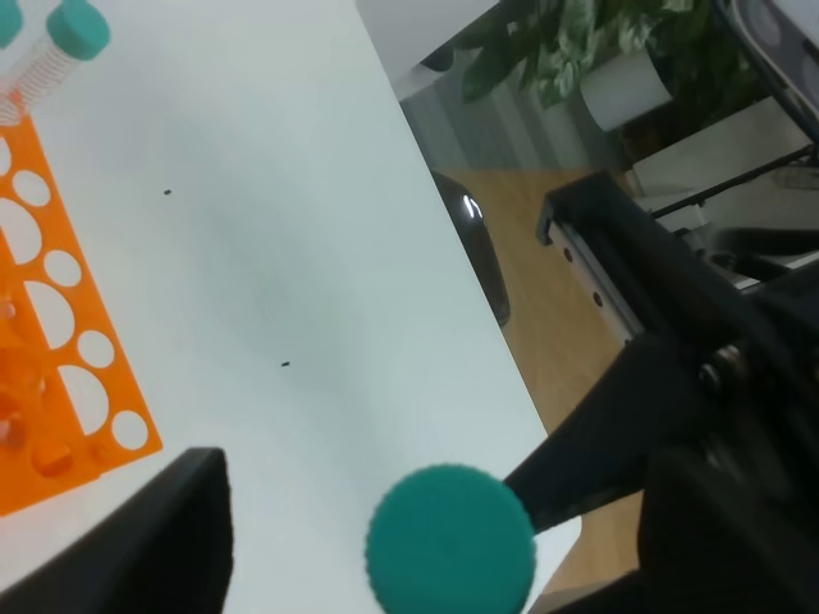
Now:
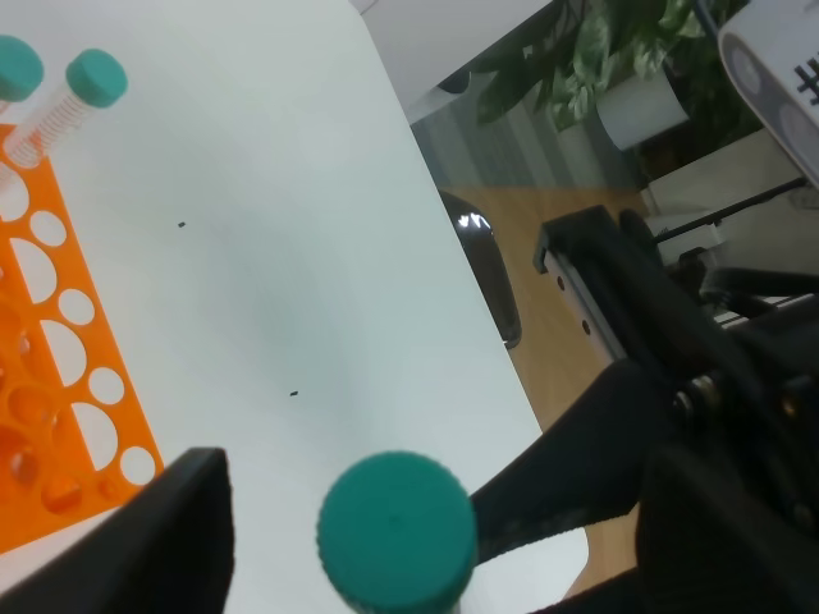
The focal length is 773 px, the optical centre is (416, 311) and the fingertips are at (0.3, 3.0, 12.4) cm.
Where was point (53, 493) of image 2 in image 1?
[43, 458]
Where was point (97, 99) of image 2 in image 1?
[79, 49]
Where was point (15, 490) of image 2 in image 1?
[4, 456]
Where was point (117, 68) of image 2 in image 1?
[99, 18]
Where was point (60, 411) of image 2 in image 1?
[48, 374]
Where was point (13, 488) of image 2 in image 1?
[2, 454]
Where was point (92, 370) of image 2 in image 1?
[81, 332]
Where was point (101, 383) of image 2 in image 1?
[90, 345]
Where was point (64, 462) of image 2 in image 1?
[54, 426]
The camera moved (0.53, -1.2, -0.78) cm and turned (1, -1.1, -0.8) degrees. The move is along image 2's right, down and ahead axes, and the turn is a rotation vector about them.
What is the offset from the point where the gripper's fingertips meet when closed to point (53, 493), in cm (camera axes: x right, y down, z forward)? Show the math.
Match in image 1: (43, 458)
Lens distortion: small
Corrected for the turn = (43, 458) rotated by (-1, 1.1, 0.8) degrees = (58, 466)
Parallax in y = 466 - 493 = -27 px
Pixels from centre = 466 - 311 = 155 px
Depth = (focal length * move down - pixels from centre * move ahead) / parallax = (773 * (-1.2) - 155 * (-0.78)) / (-27) = (-927.6 - (-120.9)) / (-27) = -806.7 / (-27) = 29.9 cm
Right of the camera ≈ -13.9 cm
Down from the camera ≈ 6.9 cm
From the fingertips = (right, down, depth) - fingertips = (-13.9, 6.9, 29.9) - (0.3, 3.0, 12.4) = (-14.2, 3.9, 17.5) cm
Between the fingers? no
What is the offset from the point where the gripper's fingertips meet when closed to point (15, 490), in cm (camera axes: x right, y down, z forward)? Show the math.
Match in image 1: (4, 456)
Lens distortion: small
Corrected for the turn = (4, 456) rotated by (-1, 1.1, 0.8) degrees = (19, 463)
Parallax in y = 463 - 490 = -27 px
Pixels from centre = 463 - 311 = 152 px
Depth = (focal length * move down - pixels from centre * move ahead) / parallax = (773 * (-1.2) - 152 * (-0.78)) / (-27) = (-927.6 - (-118.56)) / (-27) = -809.04 / (-27) = 30.0 cm
Right of the camera ≈ -15.3 cm
Down from the camera ≈ 6.8 cm
From the fingertips = (right, down, depth) - fingertips = (-15.3, 6.8, 30.0) - (0.3, 3.0, 12.4) = (-15.6, 3.8, 17.6) cm
Between the fingers? no
